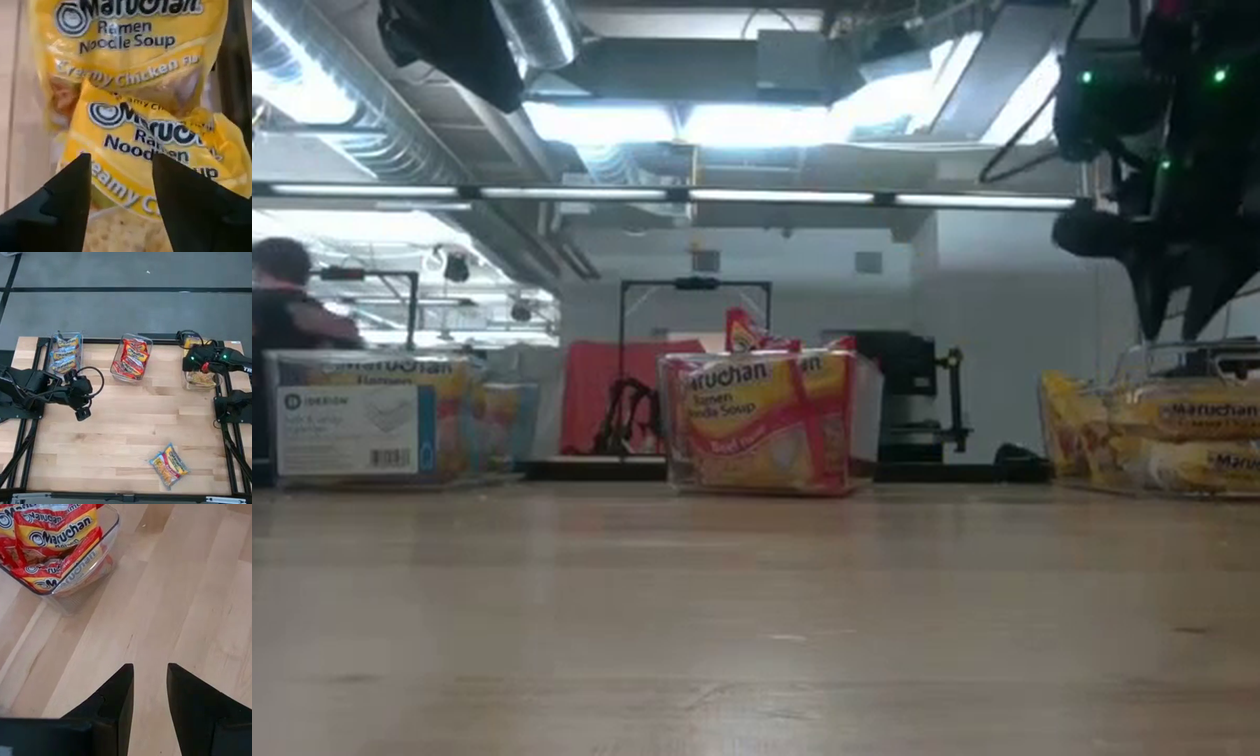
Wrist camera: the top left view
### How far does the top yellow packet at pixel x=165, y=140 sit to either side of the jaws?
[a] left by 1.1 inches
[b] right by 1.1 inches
b

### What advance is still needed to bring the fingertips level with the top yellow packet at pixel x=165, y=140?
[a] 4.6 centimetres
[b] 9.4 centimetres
a

